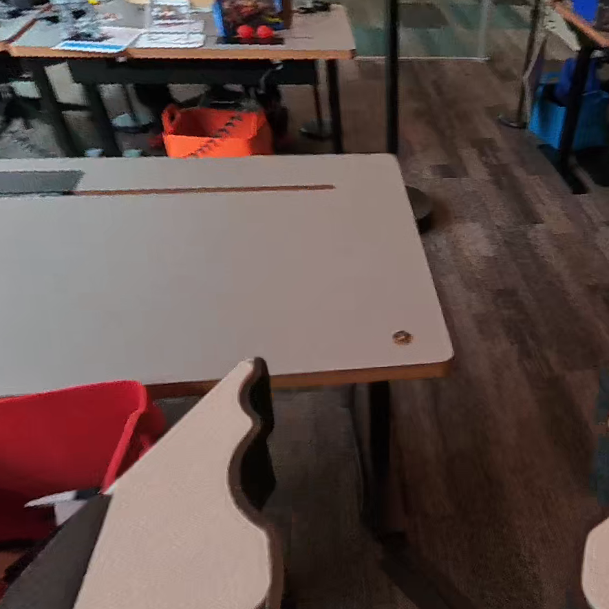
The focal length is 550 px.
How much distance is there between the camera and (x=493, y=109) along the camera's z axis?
371.1 centimetres

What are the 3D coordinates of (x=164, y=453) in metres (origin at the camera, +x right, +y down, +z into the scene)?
(-0.024, 0.027, 0.103)

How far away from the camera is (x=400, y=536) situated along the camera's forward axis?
135.5 centimetres

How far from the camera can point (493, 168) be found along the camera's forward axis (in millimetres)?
3034

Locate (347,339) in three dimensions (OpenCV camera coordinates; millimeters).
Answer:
(74, 62, 900)

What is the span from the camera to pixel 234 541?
0.08 m

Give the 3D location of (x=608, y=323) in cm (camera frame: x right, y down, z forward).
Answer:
(115.5, 6.6, 193.7)

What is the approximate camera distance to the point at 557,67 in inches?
149.68

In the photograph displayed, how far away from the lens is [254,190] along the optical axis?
1.32 m

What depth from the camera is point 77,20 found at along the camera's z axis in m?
2.48

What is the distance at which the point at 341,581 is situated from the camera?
4.210ft

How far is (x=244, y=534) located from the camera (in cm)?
8.1
